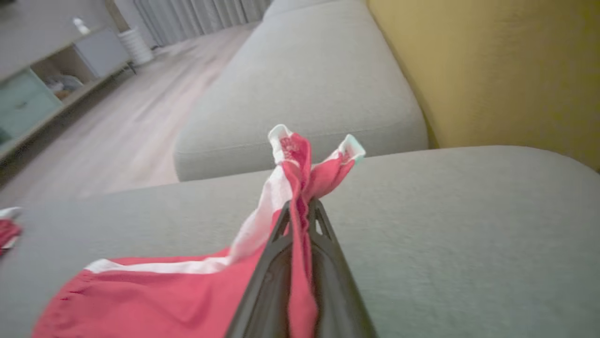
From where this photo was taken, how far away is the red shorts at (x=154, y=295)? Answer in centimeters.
About 18.0 cm.
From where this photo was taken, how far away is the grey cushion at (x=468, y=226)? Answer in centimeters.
About 21.8 cm.
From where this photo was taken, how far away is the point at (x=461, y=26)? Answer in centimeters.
About 34.6 cm.
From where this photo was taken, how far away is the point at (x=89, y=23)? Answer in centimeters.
About 227.8 cm.
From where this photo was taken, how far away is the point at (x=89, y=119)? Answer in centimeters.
About 185.5 cm.
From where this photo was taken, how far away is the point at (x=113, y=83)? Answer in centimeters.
About 245.5 cm.
